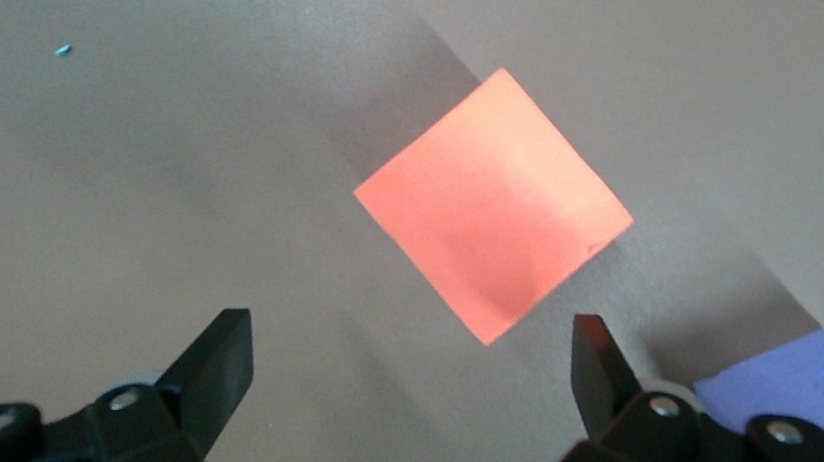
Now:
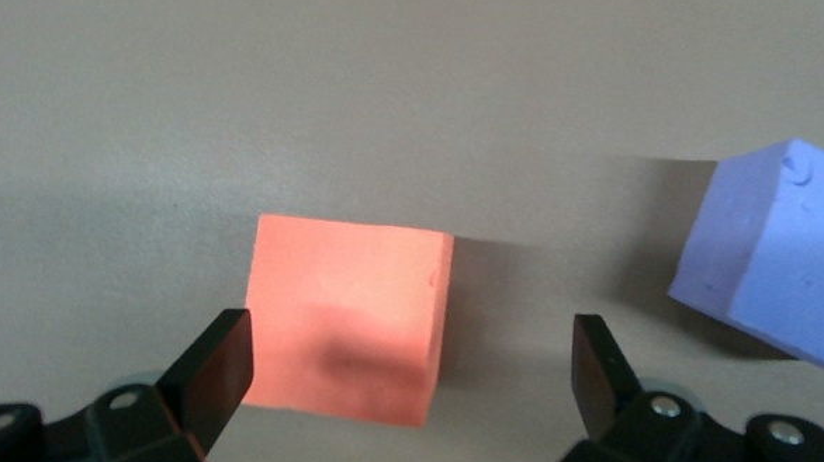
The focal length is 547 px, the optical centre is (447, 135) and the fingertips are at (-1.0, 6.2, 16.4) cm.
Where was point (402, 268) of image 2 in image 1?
[578, 217]
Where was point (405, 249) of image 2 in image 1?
[594, 204]
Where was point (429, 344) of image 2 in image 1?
[548, 290]
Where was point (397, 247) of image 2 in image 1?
[588, 195]
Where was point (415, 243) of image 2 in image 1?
[604, 206]
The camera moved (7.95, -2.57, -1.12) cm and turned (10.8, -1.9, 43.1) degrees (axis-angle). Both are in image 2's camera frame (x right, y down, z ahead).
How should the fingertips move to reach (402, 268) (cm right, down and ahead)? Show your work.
Match in image 1: (578, 217)
Lens distortion: small
Corrected for the turn = (578, 217) rotated by (-10.8, 1.9, -43.1) degrees = (659, 193)
Disparity in x = 659 - 402 = 257 px
Pixels from centre = 659 - 447 = 212 px
Depth = (focal length * move right - pixels from centre * move ahead) / disparity = (547 * 7.95 - 212 * (-1.12)) / 257 = (4348.65 - (-237.44)) / 257 = 4586.09 / 257 = 17.8 cm
Right of the camera = (x - centre x) * depth / focal length = (402 - 447) * 17.8 / 547 = -1.5 cm
Down from the camera = (y - centre y) * depth / focal length = (268 - 135) * 17.8 / 547 = 4.3 cm
From the fingertips = (right, down, depth) - fingertips = (-1.5, 4.3, 17.8) - (-1.0, 6.2, 16.4) = (-0.5, -1.9, 1.4) cm
Between the fingers? no
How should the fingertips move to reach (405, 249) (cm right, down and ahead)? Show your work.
Match in image 1: (594, 204)
Lens distortion: small
Corrected for the turn = (594, 204) rotated by (-10.8, 1.9, -43.1) degrees = (661, 172)
Disparity in x = 661 - 405 = 256 px
Pixels from centre = 661 - 447 = 214 px
Depth = (focal length * move right - pixels from centre * move ahead) / disparity = (547 * 7.95 - 214 * (-1.12)) / 256 = (4348.65 - (-239.68)) / 256 = 4588.33 / 256 = 17.9 cm
Right of the camera = (x - centre x) * depth / focal length = (405 - 447) * 17.9 / 547 = -1.4 cm
Down from the camera = (y - centre y) * depth / focal length = (249 - 135) * 17.9 / 547 = 3.7 cm
From the fingertips = (right, down, depth) - fingertips = (-1.4, 3.7, 17.9) - (-1.0, 6.2, 16.4) = (-0.4, -2.5, 1.5) cm
Between the fingers? no
